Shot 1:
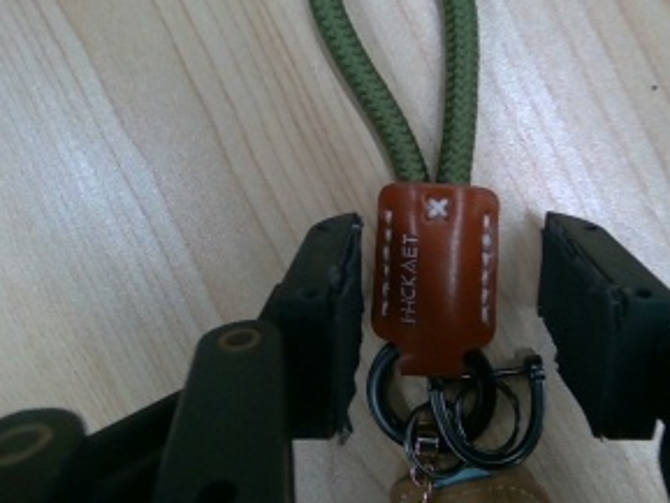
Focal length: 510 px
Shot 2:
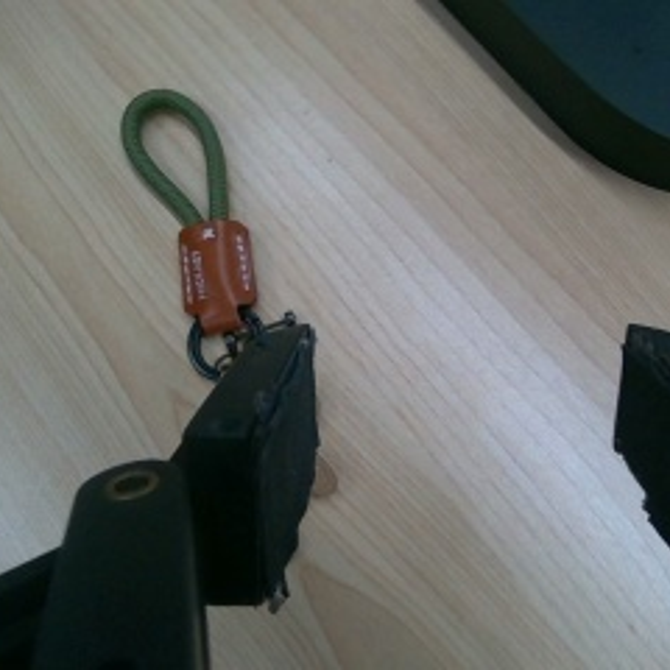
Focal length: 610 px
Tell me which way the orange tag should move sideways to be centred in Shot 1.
Left.
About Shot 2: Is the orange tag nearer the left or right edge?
Left.
